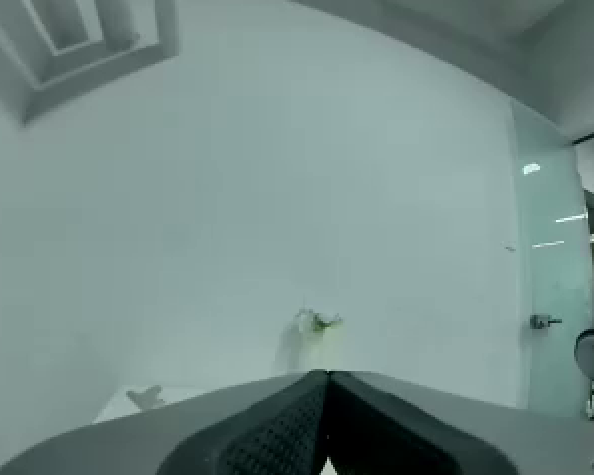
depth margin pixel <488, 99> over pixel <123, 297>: 0.66 m
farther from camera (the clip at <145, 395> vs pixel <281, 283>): pixel <281, 283>
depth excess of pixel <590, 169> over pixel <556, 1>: 0.39 m
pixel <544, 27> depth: 1.88 m
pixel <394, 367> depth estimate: 1.15 m
